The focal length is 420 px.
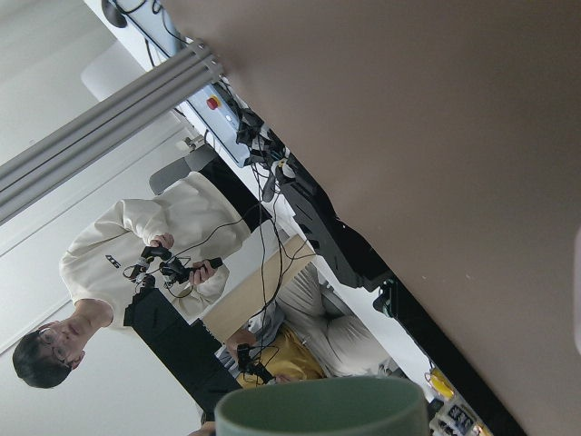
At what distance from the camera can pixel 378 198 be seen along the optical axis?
62.1cm

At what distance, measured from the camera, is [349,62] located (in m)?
0.48

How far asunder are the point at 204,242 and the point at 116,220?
316 millimetres

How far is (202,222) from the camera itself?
1588 millimetres

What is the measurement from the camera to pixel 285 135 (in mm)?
713

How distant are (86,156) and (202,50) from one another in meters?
0.25

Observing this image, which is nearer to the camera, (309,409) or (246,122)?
(309,409)

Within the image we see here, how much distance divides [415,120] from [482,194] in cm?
10.8

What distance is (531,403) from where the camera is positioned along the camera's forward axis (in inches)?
26.64

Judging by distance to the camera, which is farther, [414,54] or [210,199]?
[210,199]

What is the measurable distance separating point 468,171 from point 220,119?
0.81m

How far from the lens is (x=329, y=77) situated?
20.42 inches

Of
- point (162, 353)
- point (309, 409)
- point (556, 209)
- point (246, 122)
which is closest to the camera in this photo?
point (309, 409)

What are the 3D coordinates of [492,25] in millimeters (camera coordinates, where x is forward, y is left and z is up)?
(324, -155, 150)

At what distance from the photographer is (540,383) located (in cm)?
61.7

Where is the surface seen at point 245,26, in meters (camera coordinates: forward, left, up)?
(0.584, 0.063, 0.268)

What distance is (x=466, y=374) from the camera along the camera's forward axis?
0.77m

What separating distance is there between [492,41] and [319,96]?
26.3cm

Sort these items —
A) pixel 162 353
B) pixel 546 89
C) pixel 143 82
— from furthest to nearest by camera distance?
1. pixel 162 353
2. pixel 143 82
3. pixel 546 89

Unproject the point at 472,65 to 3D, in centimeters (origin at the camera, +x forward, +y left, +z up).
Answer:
(36.1, -15.5, 13.2)

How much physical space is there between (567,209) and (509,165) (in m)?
0.06

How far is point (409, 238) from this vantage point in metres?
0.63

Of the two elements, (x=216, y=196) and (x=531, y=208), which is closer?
(x=531, y=208)
